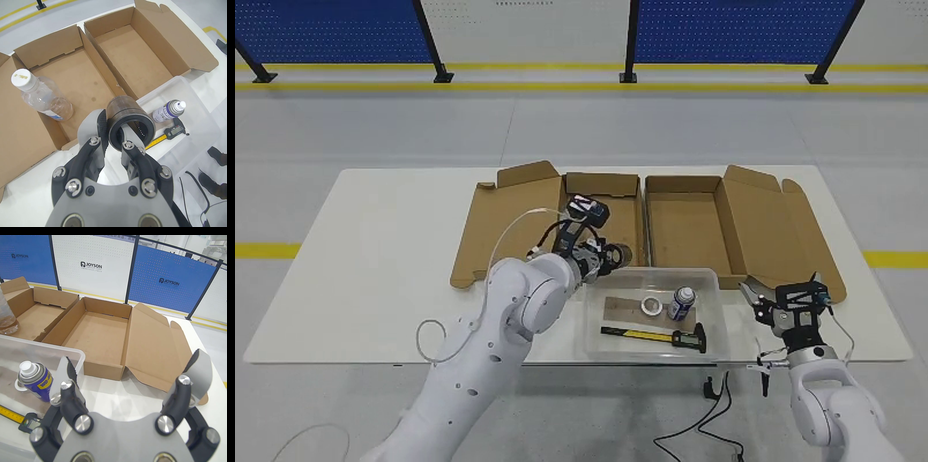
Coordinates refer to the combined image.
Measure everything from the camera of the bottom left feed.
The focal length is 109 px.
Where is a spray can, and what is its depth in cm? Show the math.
Pixel: (36, 380)
Endpoints: (29, 389), (46, 368)
Size in the image = √((46 − 29)² + (389 − 368)²) = 27 px
Physical size ≈ 4.5 cm
Distance from the camera = focal length × physical size ÷ size in the image = 109 × 4.5 ÷ 27 = 18.2 cm
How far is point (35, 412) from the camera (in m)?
0.217
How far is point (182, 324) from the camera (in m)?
0.560
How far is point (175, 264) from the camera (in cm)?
180.5
